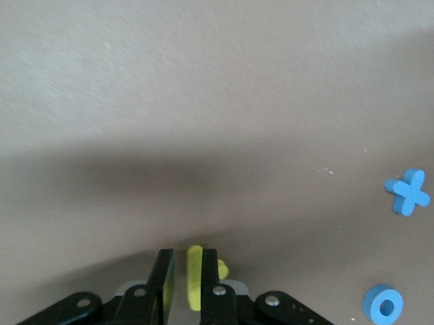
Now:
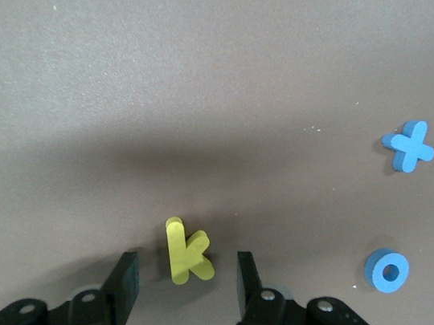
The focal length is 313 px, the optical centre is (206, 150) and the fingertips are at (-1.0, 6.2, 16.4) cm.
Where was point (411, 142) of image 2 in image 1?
[410, 188]
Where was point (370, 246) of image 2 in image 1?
[370, 281]
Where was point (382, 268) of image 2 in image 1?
[379, 303]
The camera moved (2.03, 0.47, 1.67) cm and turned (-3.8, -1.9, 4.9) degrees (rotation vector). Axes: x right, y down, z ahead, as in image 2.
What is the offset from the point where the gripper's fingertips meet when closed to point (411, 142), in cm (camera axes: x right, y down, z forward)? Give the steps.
Same point in image 1: (410, 188)
Lens distortion: small
With the camera's turn undone = (410, 188) rotated by (3.8, 1.9, -4.9) degrees = (426, 149)
Parallax in x = 426 - 411 = 15 px
Pixels from centre = 426 - 206 = 220 px
Depth = (focal length * move right - pixels from centre * move ahead) / parallax = (313 * 2.03 - 220 * 1.67) / 15 = (635.39 - 367.4) / 15 = 267.99 / 15 = 17.9 cm
Right of the camera = (x - centre x) * depth / focal length = (411 - 206) * 17.9 / 313 = 11.7 cm
Down from the camera = (y - centre y) * depth / focal length = (142 - 150) * 17.9 / 313 = -0.5 cm
From the fingertips = (right, down, depth) - fingertips = (11.7, -0.5, 17.9) - (-1.0, 6.2, 16.4) = (12.7, -6.7, 1.5) cm
Between the fingers? no
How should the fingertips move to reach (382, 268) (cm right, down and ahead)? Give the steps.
Same point in image 1: (379, 303)
Lens distortion: small
With the camera's turn undone = (379, 303) rotated by (3.8, 1.9, -4.9) degrees = (399, 265)
Parallax in x = 399 - 382 = 17 px
Pixels from centre = 399 - 206 = 193 px
Depth = (focal length * move right - pixels from centre * move ahead) / parallax = (313 * 2.03 - 193 * 1.67) / 17 = (635.39 - 322.31) / 17 = 313.08 / 17 = 18.4 cm
Right of the camera ≈ 10.5 cm
Down from the camera ≈ 7.1 cm
From the fingertips = (right, down, depth) - fingertips = (10.5, 7.1, 18.4) - (-1.0, 6.2, 16.4) = (11.5, 0.9, 2.0) cm
Between the fingers? no
